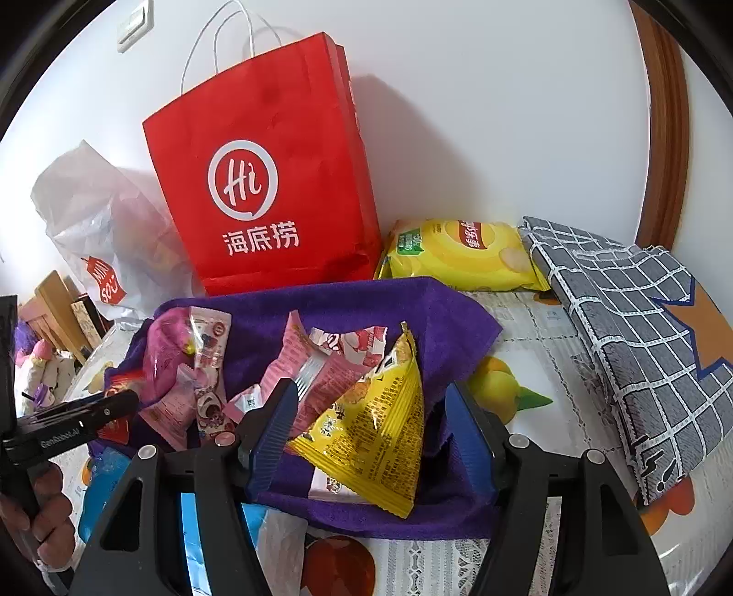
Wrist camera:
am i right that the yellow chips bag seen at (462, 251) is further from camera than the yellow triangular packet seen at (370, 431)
yes
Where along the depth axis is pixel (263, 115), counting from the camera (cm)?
roughly 18.7 cm
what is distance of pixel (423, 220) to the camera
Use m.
roughly 0.336 m
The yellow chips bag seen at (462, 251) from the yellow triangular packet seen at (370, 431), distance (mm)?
roughly 221 mm
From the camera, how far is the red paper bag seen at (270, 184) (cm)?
roughly 23.0 cm
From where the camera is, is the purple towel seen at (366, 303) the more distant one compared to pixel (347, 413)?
yes
